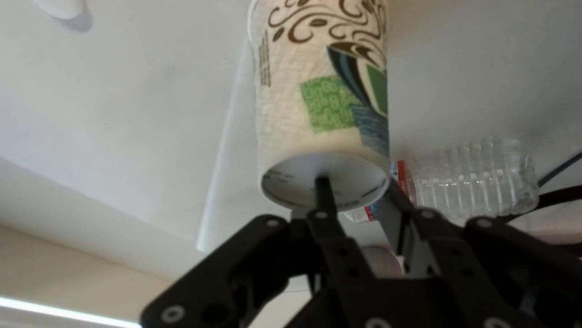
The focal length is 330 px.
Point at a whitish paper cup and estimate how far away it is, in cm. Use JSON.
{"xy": [318, 39], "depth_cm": 14.8}
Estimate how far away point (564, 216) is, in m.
0.404
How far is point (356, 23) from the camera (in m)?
0.153
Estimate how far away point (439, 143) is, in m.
0.303
